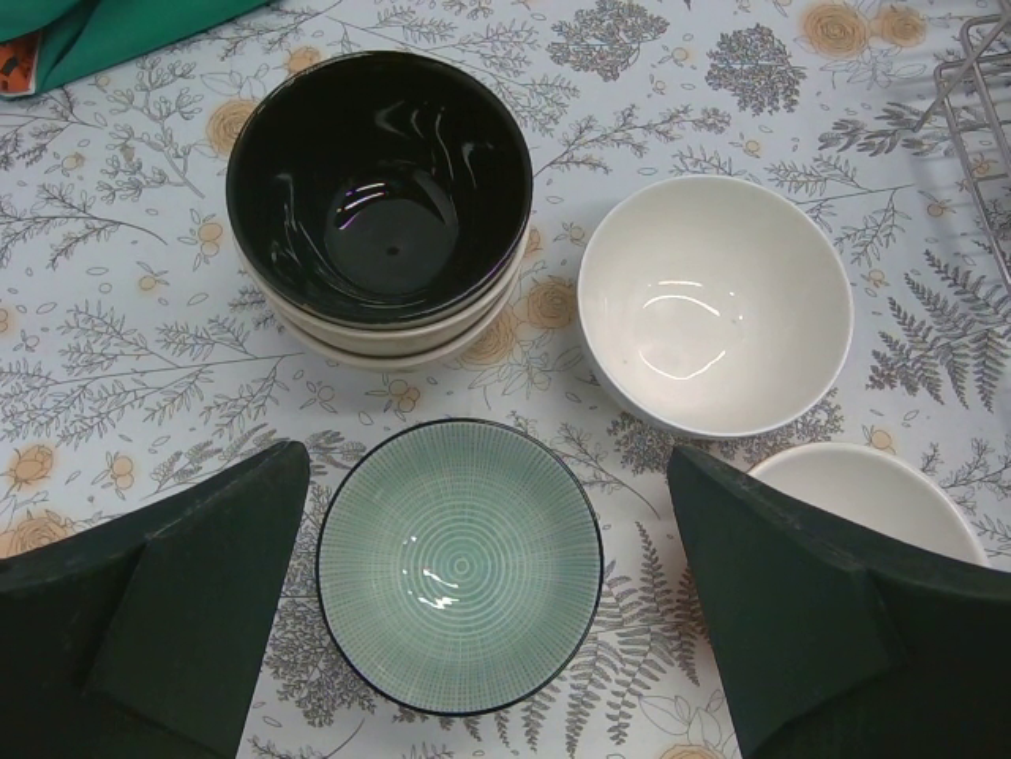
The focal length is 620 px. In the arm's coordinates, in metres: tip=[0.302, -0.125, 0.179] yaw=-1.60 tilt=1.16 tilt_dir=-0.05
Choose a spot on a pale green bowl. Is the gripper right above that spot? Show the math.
Pale green bowl: at (462, 557)
Where the gripper would land: (475, 510)
Offset right in the picture ≈ -0.005 m
Offset up in the picture ≈ -0.021 m
Picture right, in the arm's axes = (cos(yaw), sin(yaw)) = (cos(-1.60), sin(-1.60)) = (-0.029, -1.000)
Picture up, in the arm's axes = (-sin(yaw), cos(yaw)) = (1.000, -0.029)
Move = offset right * picture right + offset up * picture up = -0.005 * (-0.029, -1.000) + (-0.021) * (1.000, -0.029) = (-0.021, 0.006) m
Goal = tip + move = (0.302, -0.125) + (-0.021, 0.006) = (0.281, -0.119) m
Distance to move = sqrt((-0.021)^2 + 0.006^2) = 0.022 m
Lined up (within 0.02 m)? 0.022 >= 0.02, so no
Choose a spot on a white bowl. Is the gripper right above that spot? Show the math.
White bowl: at (717, 301)
Where the gripper would land: (475, 510)
Offset right in the picture ≈ 0.118 m
Offset up in the picture ≈ 0.100 m
Picture right, in the arm's axes = (cos(yaw), sin(yaw)) = (cos(-1.60), sin(-1.60)) = (-0.029, -1.000)
Picture up, in the arm's axes = (-sin(yaw), cos(yaw)) = (1.000, -0.029)
Move = offset right * picture right + offset up * picture up = 0.118 * (-0.029, -1.000) + 0.100 * (1.000, -0.029) = (0.097, -0.121) m
Goal = tip + move = (0.302, -0.125) + (0.097, -0.121) = (0.399, -0.246) m
Distance to move = sqrt(0.097^2 + (-0.121)^2) = 0.155 m
Lined up (within 0.02 m)? 0.155 >= 0.02, so no
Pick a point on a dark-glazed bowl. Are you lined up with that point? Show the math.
Dark-glazed bowl: at (381, 177)
Where the gripper would land: (475, 510)
Offset right in the picture ≈ -0.043 m
Offset up in the picture ≈ 0.136 m
Picture right, in the arm's axes = (cos(yaw), sin(yaw)) = (cos(-1.60), sin(-1.60)) = (-0.029, -1.000)
Picture up, in the arm's axes = (-sin(yaw), cos(yaw)) = (1.000, -0.029)
Move = offset right * picture right + offset up * picture up = -0.043 * (-0.029, -1.000) + 0.136 * (1.000, -0.029) = (0.137, 0.039) m
Goal = tip + move = (0.302, -0.125) + (0.137, 0.039) = (0.439, -0.086) m
Distance to move = sqrt(0.137^2 + 0.039^2) = 0.142 m
Lined up (within 0.02 m)? 0.142 >= 0.02, so no
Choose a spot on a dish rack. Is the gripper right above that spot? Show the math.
Dish rack: at (984, 70)
Where the gripper would land: (475, 510)
Offset right in the picture ≈ 0.300 m
Offset up in the picture ≈ 0.258 m
Picture right, in the arm's axes = (cos(yaw), sin(yaw)) = (cos(-1.60), sin(-1.60)) = (-0.029, -1.000)
Picture up, in the arm's axes = (-sin(yaw), cos(yaw)) = (1.000, -0.029)
Move = offset right * picture right + offset up * picture up = 0.300 * (-0.029, -1.000) + 0.258 * (1.000, -0.029) = (0.249, -0.307) m
Goal = tip + move = (0.302, -0.125) + (0.249, -0.307) = (0.551, -0.432) m
Distance to move = sqrt(0.249^2 + (-0.307)^2) = 0.395 m
Lined up (within 0.02 m)? 0.395 >= 0.02, so no
